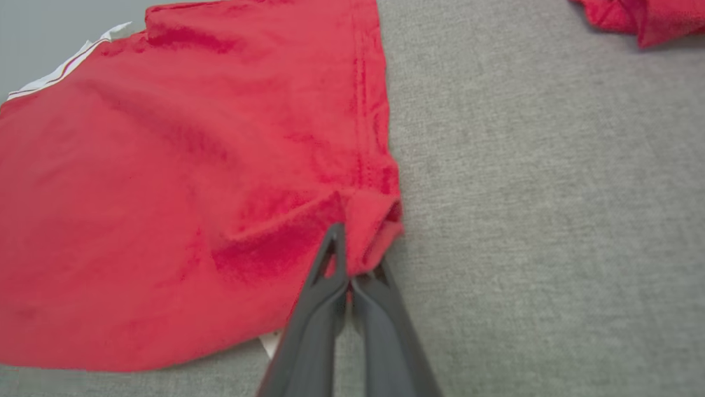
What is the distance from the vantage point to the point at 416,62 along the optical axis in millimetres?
183

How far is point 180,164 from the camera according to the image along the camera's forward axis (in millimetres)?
190

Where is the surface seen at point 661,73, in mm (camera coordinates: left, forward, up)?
(-126, 137, 51)

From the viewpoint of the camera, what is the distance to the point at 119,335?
143 mm

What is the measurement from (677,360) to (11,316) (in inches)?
10.95

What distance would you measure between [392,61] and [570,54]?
85mm

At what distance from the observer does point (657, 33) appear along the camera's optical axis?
0.137 metres

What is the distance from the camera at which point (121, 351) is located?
0.141 meters

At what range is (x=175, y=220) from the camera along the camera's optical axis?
6.71 inches

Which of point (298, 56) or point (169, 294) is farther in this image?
point (298, 56)

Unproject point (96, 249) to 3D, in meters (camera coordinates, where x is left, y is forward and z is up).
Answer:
(0.134, 0.177, -0.027)

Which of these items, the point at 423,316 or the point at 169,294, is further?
the point at 169,294

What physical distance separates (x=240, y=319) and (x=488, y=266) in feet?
0.307

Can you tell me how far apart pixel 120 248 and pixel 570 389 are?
0.199 m

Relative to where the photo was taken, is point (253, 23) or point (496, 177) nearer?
point (496, 177)

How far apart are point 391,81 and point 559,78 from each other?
0.077m

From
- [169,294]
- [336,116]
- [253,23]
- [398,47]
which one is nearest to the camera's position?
[169,294]

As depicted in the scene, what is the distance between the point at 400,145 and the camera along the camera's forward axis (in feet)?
0.512

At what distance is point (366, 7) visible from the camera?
0.738 feet

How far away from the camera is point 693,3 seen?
0.130 m

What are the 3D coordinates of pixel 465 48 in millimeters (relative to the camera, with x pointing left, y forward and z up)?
(-58, 178, 77)

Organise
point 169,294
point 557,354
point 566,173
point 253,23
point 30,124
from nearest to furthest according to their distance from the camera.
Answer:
point 557,354, point 566,173, point 169,294, point 253,23, point 30,124

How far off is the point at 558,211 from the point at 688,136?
0.184 ft
